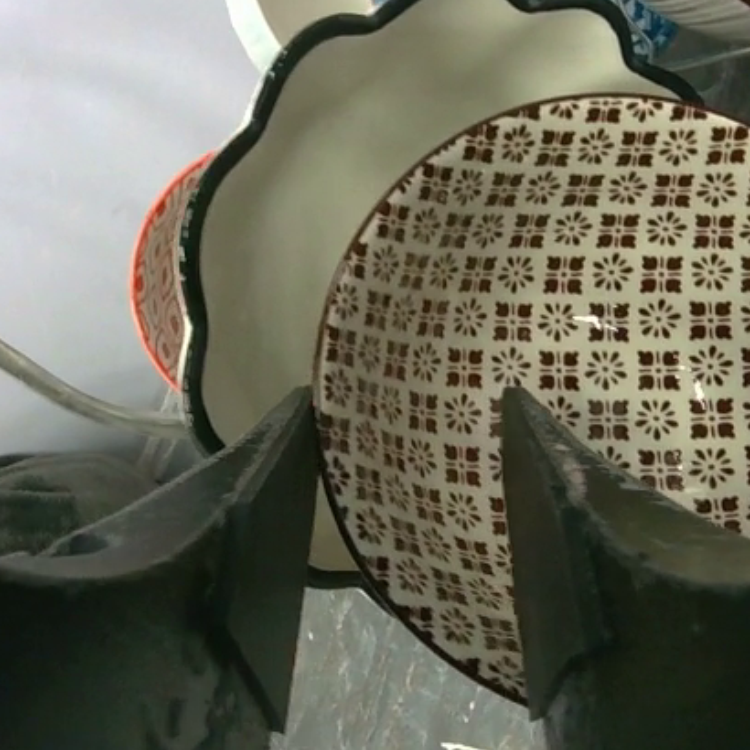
1. depth from camera for the brown-patterned bowl at [663, 321]
Measure in cm. Round it.
16
2. Does the brown-patterned bowl at [663, 321] lie left or right of the jaws?
right
